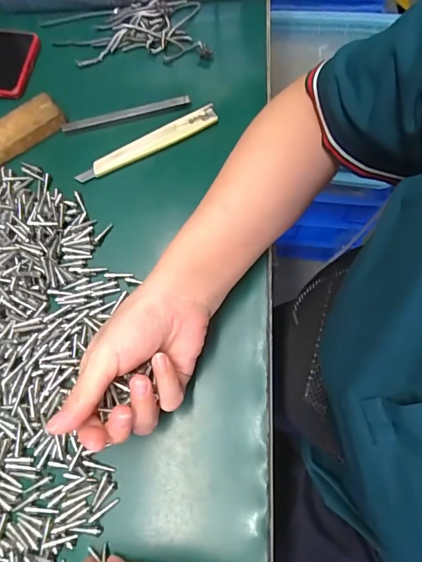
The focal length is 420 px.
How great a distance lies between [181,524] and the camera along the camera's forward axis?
11.55 inches

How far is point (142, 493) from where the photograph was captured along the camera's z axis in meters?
0.30

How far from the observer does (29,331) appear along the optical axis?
0.34 meters

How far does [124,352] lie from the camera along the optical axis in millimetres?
258

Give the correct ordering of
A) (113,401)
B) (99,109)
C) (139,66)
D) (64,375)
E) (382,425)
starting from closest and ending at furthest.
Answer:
(382,425) → (113,401) → (64,375) → (139,66) → (99,109)

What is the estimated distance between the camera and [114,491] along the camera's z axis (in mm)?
300

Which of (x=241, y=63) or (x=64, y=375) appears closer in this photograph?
(x=64, y=375)

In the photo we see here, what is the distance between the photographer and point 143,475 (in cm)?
30.4

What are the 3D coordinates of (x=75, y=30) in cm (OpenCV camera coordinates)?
(-14.2, -25.4, 43.8)

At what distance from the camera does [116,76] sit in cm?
45.3

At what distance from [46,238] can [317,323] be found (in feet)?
0.88

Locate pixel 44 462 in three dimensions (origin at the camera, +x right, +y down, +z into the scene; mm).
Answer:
(-127, 137, 305)

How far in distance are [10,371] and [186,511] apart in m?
0.17

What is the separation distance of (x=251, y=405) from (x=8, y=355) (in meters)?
0.20

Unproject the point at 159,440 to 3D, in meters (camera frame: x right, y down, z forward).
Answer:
(-0.040, 0.121, 0.311)

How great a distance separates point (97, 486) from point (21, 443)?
6.7 cm

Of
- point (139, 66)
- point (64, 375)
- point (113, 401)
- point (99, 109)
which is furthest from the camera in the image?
point (99, 109)

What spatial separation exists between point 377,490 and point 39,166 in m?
0.37

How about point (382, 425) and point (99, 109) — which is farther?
point (99, 109)

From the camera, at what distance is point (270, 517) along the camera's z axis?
0.959 ft

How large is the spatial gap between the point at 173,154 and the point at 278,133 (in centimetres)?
11.0

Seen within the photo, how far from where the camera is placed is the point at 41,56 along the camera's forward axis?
1.457ft

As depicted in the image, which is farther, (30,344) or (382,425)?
(30,344)
